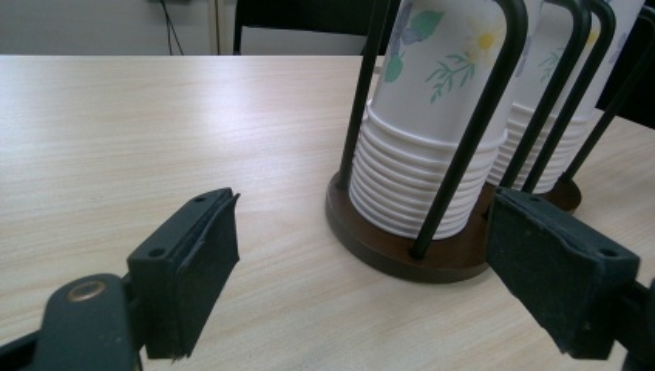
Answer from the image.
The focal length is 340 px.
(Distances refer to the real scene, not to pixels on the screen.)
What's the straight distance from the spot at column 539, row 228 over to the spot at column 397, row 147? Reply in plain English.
The straight-line distance between the spot at column 539, row 228 and the spot at column 397, row 147 is 8.7 cm.
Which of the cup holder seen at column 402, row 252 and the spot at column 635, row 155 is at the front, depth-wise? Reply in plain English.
Between the cup holder seen at column 402, row 252 and the spot at column 635, row 155, the lens is nearest to the cup holder seen at column 402, row 252.
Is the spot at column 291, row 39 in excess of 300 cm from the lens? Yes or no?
No.
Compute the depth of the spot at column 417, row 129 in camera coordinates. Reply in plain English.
The spot at column 417, row 129 has a depth from the camera of 14.8 cm.
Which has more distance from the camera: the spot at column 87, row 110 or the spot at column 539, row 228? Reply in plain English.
Of the spot at column 539, row 228 and the spot at column 87, row 110, the more remote from the camera is the spot at column 87, row 110.
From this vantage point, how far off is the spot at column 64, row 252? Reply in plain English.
The spot at column 64, row 252 appears at a camera distance of 15.6 cm.
